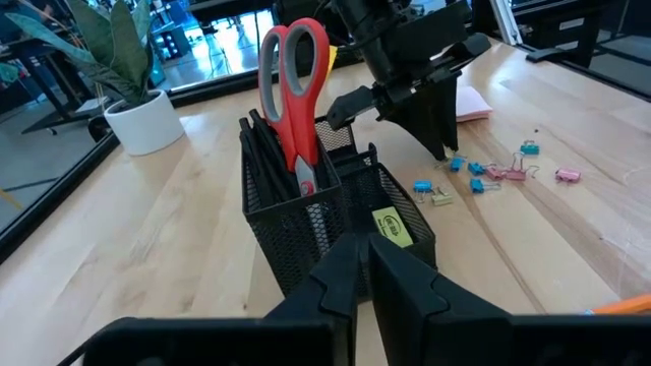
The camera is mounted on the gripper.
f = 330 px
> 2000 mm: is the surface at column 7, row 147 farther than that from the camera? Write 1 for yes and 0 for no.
1
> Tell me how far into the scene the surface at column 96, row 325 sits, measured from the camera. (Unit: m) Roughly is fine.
0.26 m
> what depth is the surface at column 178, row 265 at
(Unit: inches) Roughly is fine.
12 in
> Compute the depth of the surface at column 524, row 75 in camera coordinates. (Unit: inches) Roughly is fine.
18 in
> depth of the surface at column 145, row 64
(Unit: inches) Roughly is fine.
20 in
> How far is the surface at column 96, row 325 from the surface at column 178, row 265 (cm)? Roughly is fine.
7 cm
